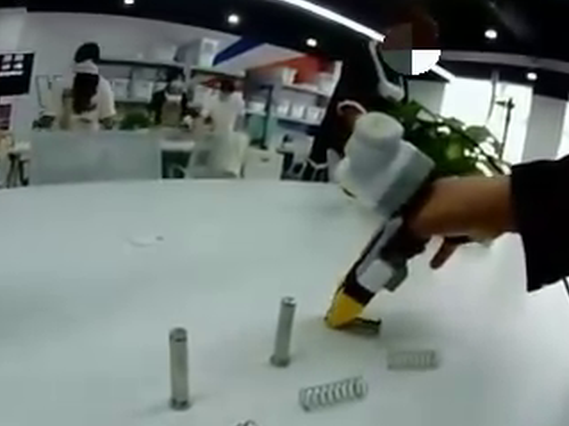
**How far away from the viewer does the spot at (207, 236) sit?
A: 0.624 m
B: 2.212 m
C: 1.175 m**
A

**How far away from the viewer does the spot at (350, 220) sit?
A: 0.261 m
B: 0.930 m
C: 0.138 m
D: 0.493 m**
B

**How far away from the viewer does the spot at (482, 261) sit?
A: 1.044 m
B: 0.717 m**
B

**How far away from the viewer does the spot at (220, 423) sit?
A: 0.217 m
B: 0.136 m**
A

